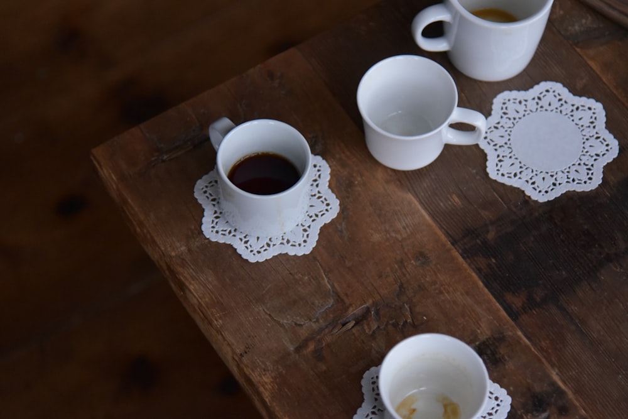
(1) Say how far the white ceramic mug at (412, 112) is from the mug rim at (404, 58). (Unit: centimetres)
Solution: 5.4
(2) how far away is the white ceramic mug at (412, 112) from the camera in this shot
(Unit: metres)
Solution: 1.033
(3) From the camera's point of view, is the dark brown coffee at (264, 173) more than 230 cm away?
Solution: No.
